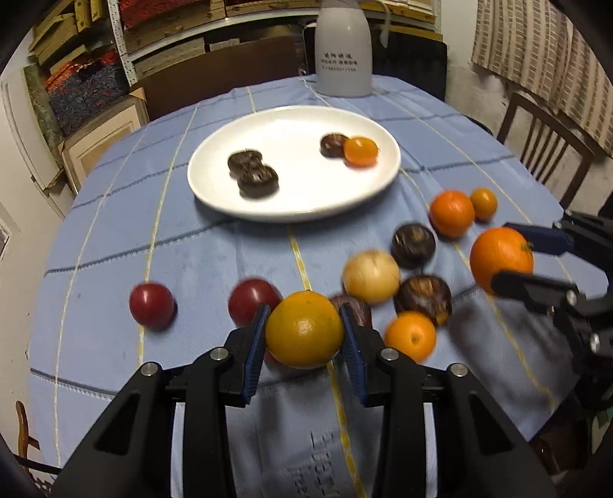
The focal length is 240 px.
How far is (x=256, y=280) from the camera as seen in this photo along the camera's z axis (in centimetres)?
15.3

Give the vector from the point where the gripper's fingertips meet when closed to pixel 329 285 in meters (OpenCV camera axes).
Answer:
(0.021, -0.008, 0.054)

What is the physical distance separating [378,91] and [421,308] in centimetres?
58.0

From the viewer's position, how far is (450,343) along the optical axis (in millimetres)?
143

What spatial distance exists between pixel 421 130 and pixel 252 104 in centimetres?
38.0

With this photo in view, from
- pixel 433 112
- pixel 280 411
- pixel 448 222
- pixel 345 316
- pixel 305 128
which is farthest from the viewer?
pixel 433 112

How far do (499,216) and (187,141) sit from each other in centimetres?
52.5

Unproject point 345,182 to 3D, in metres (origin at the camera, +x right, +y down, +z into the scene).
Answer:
(0.046, -0.077, 0.250)

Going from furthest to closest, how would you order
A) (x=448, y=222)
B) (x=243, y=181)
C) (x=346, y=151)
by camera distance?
(x=346, y=151) > (x=243, y=181) > (x=448, y=222)

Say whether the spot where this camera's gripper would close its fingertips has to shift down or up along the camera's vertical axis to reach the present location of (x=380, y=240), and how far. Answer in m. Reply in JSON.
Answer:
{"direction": "up", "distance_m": 0.045}

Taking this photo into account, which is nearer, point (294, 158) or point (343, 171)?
point (343, 171)

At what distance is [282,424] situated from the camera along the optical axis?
0.406 feet

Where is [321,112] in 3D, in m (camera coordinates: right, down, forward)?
(0.028, -0.220, 0.327)

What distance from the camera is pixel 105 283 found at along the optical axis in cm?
20.1

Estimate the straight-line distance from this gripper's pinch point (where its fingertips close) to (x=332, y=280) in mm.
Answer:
62

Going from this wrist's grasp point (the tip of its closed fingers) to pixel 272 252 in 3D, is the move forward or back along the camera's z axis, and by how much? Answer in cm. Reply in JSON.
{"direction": "forward", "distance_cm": 7.8}

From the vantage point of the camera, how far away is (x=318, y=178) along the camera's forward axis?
10.12 inches

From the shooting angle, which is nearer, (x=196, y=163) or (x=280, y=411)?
(x=280, y=411)

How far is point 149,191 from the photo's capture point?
29.5 centimetres

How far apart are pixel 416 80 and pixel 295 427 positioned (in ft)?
6.003

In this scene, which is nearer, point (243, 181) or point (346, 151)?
point (243, 181)

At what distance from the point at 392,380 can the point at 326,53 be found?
1.898ft

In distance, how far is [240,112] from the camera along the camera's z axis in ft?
1.451

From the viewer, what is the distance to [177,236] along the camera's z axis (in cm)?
23.2

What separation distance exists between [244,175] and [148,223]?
0.145m

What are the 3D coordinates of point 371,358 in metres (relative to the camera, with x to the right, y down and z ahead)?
(0.025, 0.039, 0.078)

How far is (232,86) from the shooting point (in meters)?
0.956
